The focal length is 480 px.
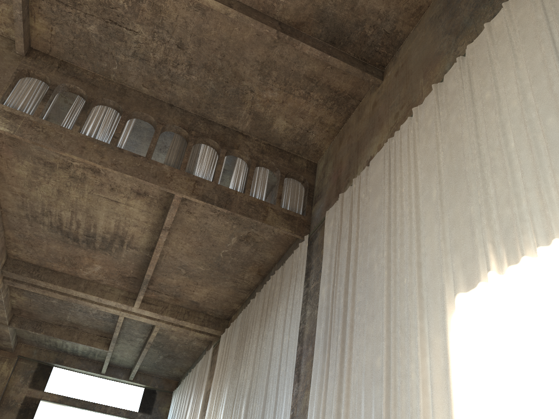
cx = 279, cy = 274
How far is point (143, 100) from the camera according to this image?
12596 millimetres

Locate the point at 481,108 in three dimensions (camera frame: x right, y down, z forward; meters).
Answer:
(2.86, -2.36, 6.80)

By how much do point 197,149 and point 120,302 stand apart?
7232 millimetres

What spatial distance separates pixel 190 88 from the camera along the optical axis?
1240cm

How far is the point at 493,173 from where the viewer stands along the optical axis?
604 cm

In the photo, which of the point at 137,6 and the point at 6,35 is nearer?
the point at 137,6

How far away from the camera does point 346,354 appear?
819 cm

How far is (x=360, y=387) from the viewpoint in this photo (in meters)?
7.54

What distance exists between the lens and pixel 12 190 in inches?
526

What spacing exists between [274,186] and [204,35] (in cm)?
765

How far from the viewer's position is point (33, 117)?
11053mm

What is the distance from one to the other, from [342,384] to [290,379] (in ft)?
8.13

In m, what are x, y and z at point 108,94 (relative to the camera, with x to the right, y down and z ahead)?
(-4.35, -4.60, 12.23)

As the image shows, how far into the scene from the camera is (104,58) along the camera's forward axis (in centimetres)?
1196

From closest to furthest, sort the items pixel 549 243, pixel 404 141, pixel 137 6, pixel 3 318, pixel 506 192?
1. pixel 549 243
2. pixel 506 192
3. pixel 404 141
4. pixel 137 6
5. pixel 3 318

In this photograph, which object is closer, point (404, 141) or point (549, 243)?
point (549, 243)

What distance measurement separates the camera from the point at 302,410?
9.74m

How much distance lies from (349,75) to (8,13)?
8143mm

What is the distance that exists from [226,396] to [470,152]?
10.7 m

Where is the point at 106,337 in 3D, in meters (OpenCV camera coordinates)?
(-7.90, 2.89, 21.94)

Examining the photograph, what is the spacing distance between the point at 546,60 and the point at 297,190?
8.46 metres

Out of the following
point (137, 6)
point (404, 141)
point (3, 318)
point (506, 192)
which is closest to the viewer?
point (506, 192)

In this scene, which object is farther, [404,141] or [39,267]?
[39,267]
